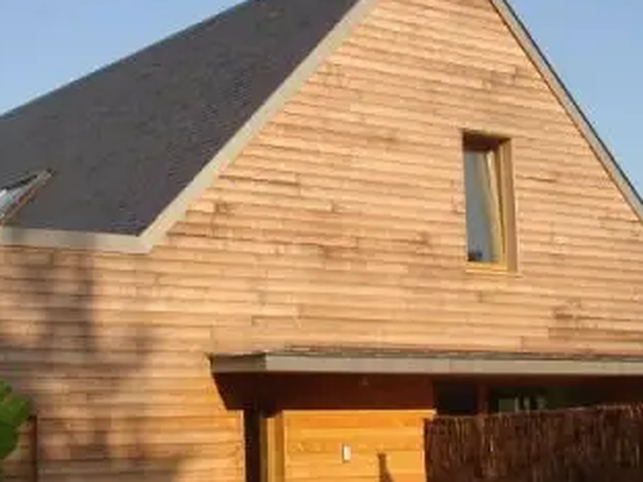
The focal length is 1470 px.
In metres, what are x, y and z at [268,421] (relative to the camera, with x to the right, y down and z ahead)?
(-0.59, 2.01, 16.42)

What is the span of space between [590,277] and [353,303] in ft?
14.4

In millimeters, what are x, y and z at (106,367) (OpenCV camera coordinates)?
(-2199, 1294, 15038)

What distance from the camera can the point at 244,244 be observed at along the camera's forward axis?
53.9 feet

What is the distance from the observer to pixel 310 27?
60.3 feet

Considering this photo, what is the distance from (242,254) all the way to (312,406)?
1926mm

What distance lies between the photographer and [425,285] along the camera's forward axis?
18.1 metres

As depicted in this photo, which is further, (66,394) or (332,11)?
(332,11)

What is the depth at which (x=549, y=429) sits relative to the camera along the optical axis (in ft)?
47.5

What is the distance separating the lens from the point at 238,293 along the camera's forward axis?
53.4 ft

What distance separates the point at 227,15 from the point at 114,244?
732cm

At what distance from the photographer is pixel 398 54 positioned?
60.6 feet

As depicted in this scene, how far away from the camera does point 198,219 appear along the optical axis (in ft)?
52.7

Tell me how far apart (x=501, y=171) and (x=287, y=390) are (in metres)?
4.84

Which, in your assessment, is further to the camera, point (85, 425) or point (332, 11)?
point (332, 11)

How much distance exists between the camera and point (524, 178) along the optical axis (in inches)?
770

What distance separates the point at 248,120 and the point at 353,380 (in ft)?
10.6

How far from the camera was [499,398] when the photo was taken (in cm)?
1961

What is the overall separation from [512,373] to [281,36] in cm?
526

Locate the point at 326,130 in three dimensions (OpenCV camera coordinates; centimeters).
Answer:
(6, -132, 1754)

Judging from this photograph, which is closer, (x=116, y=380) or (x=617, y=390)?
(x=116, y=380)
